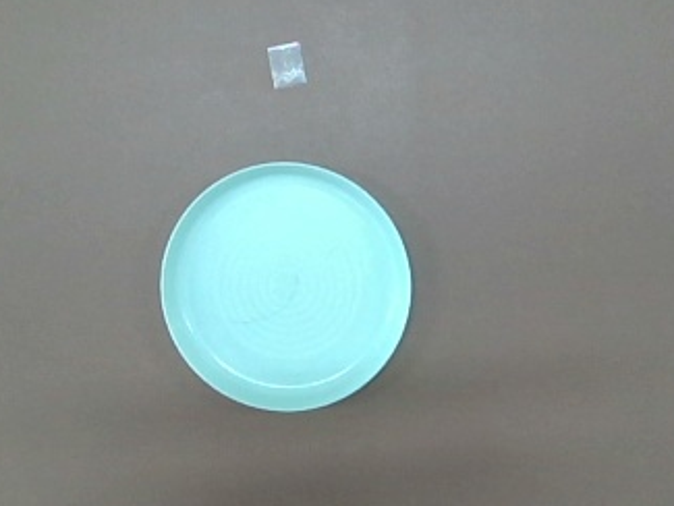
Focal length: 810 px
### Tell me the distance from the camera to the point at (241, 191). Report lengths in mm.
603

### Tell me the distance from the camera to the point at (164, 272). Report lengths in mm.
601

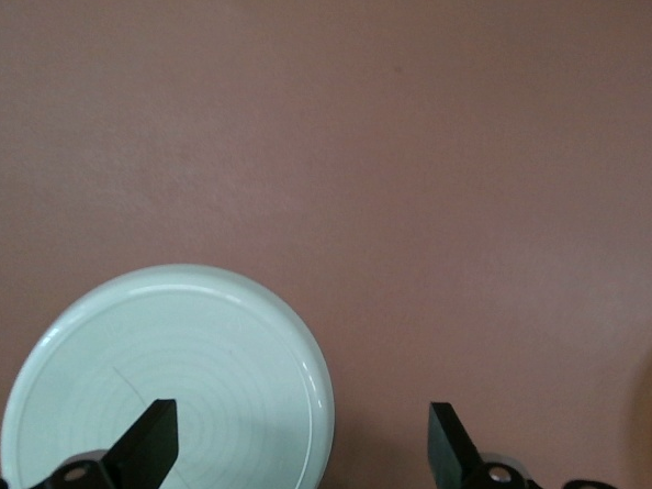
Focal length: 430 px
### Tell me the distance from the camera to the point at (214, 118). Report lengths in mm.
271

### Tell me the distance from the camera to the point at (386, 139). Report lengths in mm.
284

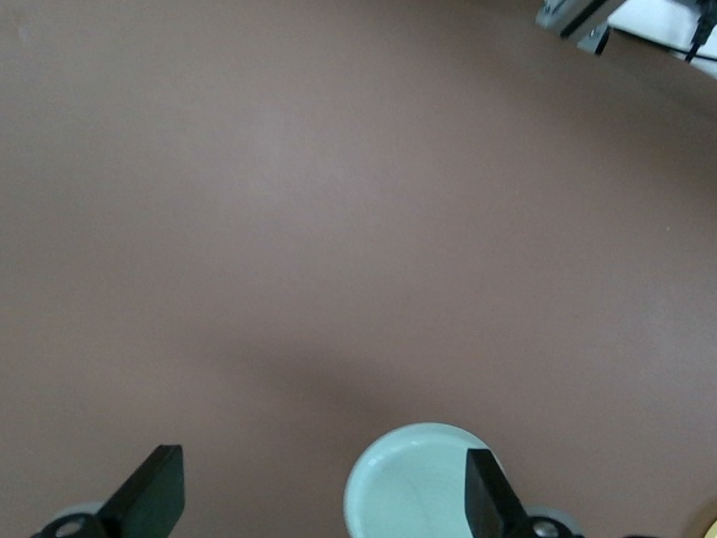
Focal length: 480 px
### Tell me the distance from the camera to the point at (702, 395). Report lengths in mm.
536

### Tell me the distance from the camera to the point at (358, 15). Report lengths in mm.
502

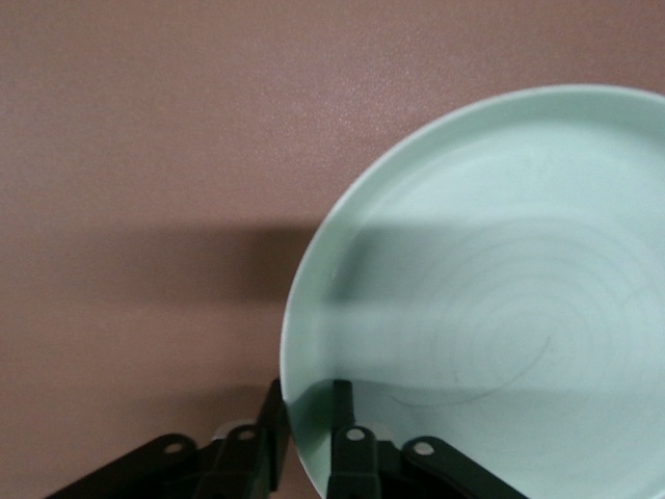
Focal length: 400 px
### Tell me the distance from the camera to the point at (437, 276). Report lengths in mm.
141

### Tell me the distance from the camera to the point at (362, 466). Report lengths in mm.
100

